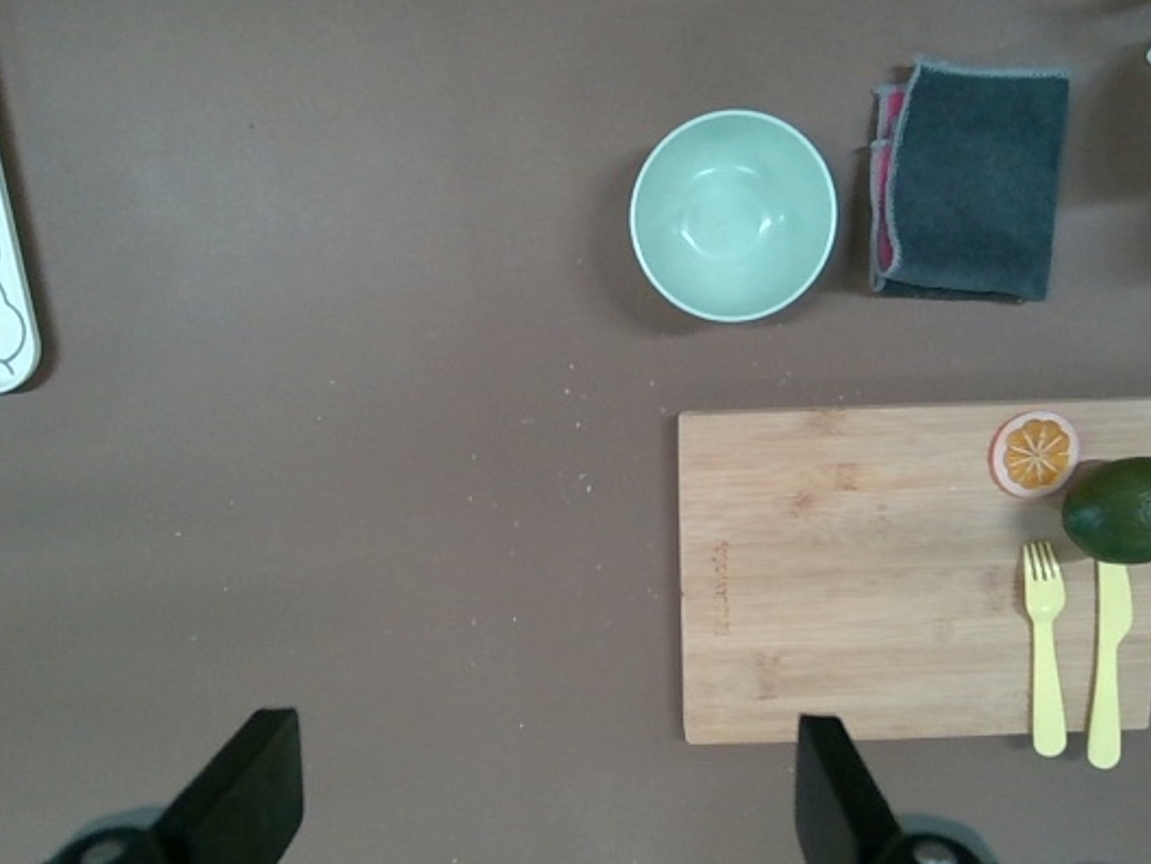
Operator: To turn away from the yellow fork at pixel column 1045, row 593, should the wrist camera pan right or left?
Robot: Left.
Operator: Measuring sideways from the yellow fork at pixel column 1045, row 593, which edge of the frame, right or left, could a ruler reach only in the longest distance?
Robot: Left.
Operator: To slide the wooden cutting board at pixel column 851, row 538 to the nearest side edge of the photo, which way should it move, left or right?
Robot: Right.
